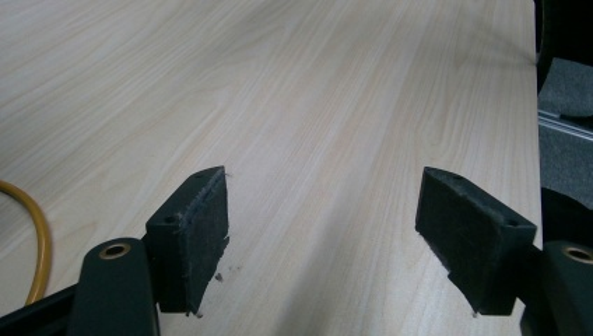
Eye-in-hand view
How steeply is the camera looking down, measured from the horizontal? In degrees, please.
54

